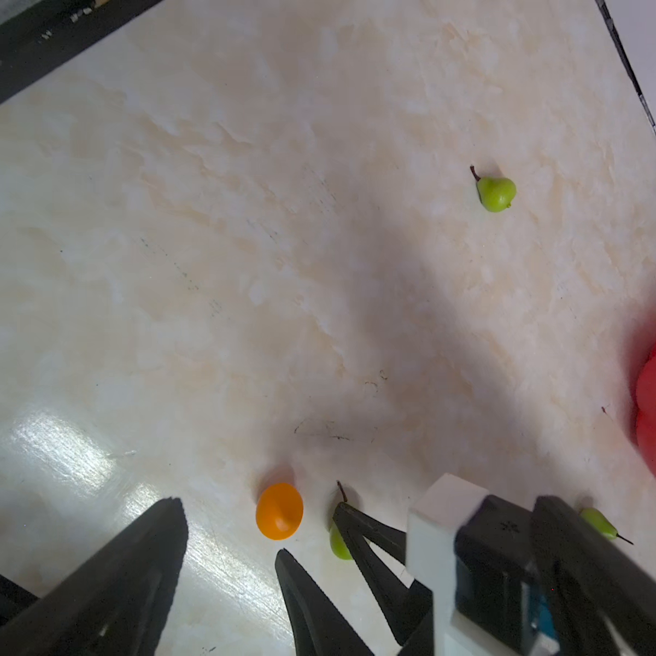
Would a line sliding down from the top of the photo reach the green fruit at (497,189) before the orange at (278,513)? Format: JSON
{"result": "yes"}
Suppose a robot must pull the green fruit at (497,189), not push it, so it ends up further off-centre in the image. Which side of the green fruit at (497,189) should the gripper hold, left or right? Format: JSON
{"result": "right"}
If you packed items into a bag while scanning the picture left to right, would the orange at (278,513) go in after the green fruit at (497,189)? Format: JSON
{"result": "no"}
